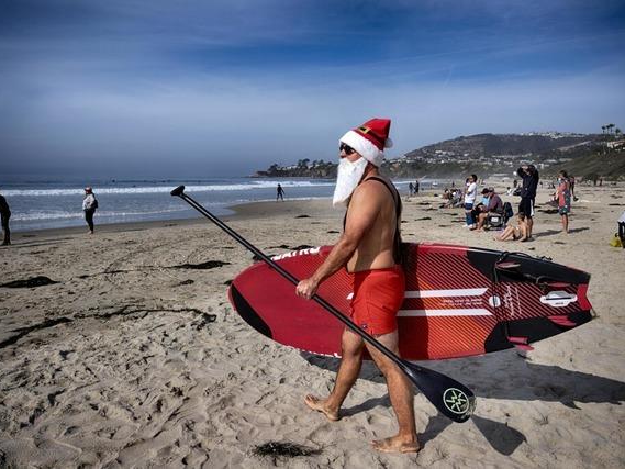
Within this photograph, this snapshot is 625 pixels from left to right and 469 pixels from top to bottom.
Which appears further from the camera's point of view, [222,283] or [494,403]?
[222,283]

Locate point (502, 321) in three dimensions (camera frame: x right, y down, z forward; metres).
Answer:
(1.57, 0.72, 3.39)

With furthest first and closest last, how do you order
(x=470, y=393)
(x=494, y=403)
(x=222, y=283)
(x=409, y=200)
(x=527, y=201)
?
1. (x=409, y=200)
2. (x=527, y=201)
3. (x=222, y=283)
4. (x=494, y=403)
5. (x=470, y=393)

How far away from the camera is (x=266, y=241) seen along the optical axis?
40.0ft

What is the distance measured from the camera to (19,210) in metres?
25.2

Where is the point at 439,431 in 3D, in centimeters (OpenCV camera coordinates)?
(94, 145, 304)

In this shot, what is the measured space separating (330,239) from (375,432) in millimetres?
9515

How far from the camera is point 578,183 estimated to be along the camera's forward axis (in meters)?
56.2

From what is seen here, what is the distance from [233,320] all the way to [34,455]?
270 cm

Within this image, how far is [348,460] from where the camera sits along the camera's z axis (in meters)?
2.71

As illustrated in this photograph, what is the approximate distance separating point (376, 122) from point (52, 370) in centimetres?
368

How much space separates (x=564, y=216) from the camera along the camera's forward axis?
39.2 ft

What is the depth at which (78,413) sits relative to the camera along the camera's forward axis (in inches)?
129

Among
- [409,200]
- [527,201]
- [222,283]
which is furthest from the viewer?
[409,200]

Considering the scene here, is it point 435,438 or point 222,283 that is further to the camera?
point 222,283

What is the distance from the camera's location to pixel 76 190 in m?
46.3

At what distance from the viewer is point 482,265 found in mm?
3470

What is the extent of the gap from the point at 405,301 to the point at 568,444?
4.80 feet

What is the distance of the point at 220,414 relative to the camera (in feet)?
10.7

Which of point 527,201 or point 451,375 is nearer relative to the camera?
point 451,375

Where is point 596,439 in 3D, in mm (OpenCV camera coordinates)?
(1978, 1428, 2828)

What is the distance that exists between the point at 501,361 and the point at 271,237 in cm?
941

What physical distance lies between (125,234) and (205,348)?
11485mm
